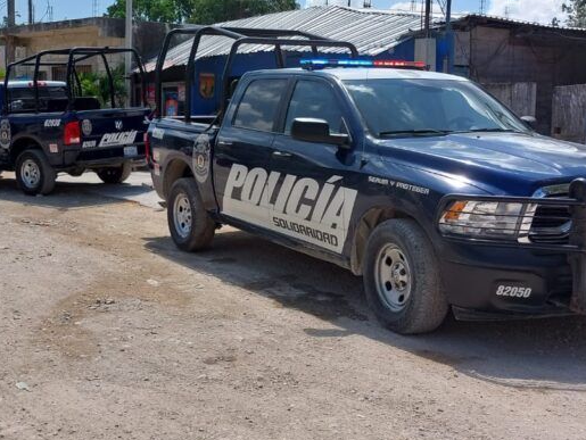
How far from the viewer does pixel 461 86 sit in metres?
7.21

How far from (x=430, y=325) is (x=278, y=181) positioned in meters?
2.00

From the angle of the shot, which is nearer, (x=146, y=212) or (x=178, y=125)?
(x=178, y=125)

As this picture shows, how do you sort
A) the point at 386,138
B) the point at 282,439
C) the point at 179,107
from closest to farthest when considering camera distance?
the point at 282,439 → the point at 386,138 → the point at 179,107

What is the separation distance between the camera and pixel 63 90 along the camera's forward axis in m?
14.0

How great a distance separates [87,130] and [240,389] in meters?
8.66

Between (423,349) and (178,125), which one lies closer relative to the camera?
(423,349)

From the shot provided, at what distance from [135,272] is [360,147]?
246 cm

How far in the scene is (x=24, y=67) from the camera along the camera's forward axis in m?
30.4

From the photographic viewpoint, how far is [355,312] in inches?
255

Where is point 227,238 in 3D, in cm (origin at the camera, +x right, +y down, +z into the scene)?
(-70, 19, 928)

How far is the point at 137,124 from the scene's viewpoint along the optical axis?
13231 mm

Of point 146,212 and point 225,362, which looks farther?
point 146,212

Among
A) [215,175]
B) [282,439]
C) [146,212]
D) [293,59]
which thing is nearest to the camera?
[282,439]

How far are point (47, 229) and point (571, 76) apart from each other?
16836 millimetres

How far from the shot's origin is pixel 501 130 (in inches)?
266

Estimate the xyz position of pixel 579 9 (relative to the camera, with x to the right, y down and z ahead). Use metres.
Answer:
(10.47, -7.74, 32.68)

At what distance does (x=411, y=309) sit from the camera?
5690 millimetres

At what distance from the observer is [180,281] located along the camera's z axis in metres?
7.34

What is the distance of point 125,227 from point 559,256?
19.7ft

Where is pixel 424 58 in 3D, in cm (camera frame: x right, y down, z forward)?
(225, -278, 1512)

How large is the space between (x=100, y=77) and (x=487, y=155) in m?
17.8

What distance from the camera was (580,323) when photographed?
6213 mm
